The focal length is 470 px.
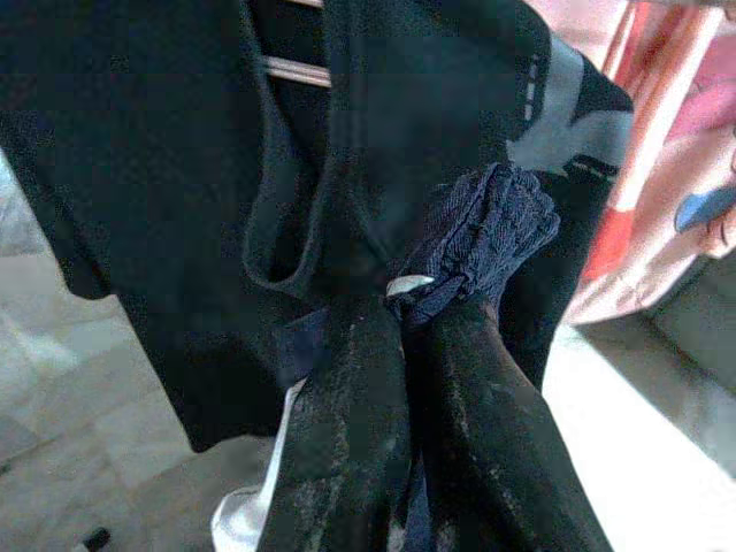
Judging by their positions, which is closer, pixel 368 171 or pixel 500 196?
pixel 500 196

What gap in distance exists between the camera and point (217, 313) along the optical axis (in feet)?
1.29

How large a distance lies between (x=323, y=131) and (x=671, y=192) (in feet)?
1.42

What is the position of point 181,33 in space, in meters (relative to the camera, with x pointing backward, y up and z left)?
(-0.215, 0.113, 0.088)

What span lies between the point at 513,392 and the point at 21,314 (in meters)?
1.11

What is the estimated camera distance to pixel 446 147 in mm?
230

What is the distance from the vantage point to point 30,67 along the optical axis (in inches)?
9.51

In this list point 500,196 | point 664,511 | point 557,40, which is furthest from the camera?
point 664,511

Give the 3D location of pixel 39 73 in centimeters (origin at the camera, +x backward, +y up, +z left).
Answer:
(-24.3, 10.7, 17.4)

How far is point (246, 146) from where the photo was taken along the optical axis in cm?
25.5

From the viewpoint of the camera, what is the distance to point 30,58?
0.779ft

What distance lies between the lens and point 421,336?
3.13 inches

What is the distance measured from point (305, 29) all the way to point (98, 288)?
0.978ft

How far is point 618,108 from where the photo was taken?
0.22 meters

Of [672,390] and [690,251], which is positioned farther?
[672,390]

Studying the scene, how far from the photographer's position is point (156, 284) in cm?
37.1

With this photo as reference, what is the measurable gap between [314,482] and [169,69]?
23.4 centimetres

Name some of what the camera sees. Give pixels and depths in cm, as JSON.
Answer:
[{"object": "navy cloth", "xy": [489, 237], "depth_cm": 9.0}]
